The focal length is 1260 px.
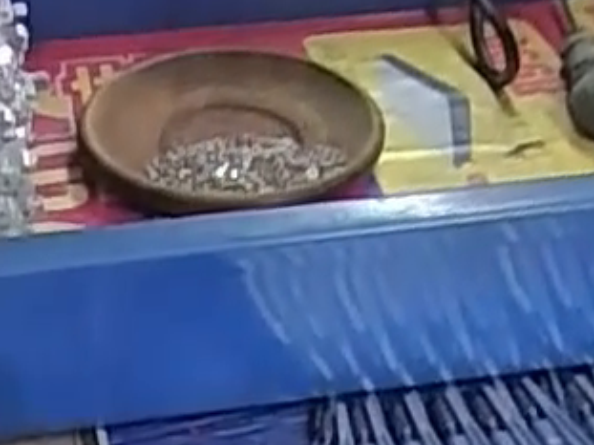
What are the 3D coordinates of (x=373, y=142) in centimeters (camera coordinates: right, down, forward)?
(2.8, -3.0, 48.5)

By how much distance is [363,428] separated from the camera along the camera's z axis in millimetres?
368

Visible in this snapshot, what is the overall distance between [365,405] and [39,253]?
11.6 centimetres

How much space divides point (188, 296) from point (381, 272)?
0.185 ft

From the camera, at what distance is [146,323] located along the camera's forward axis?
0.343 meters

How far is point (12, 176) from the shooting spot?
413 mm

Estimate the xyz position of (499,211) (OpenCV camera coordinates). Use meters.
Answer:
(0.055, -0.003, 0.350)

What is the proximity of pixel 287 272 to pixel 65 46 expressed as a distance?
25.4 centimetres

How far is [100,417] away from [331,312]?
2.96 inches

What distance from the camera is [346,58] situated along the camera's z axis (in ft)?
1.855

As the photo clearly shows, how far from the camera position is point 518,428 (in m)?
0.372

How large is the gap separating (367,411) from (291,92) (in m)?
0.177

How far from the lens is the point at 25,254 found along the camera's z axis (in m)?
0.318

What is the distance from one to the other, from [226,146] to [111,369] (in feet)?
0.534

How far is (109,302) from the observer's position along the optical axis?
0.334m

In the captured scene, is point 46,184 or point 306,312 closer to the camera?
point 306,312

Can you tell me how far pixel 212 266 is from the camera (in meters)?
0.333

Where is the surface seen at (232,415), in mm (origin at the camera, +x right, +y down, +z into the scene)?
(-20, 59, 380)

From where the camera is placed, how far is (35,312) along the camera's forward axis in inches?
12.95
